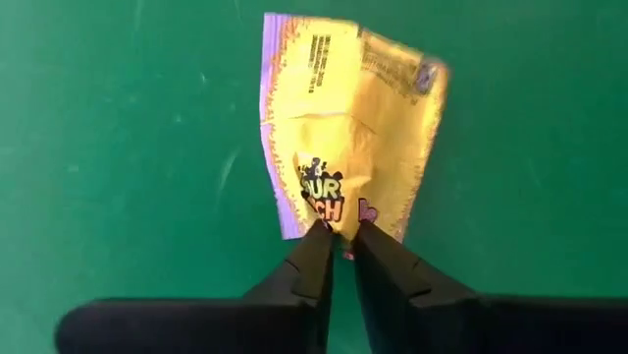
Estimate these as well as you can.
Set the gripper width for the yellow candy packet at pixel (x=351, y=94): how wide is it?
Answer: About 0.062 metres.
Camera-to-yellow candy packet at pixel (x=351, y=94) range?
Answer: About 0.099 metres.
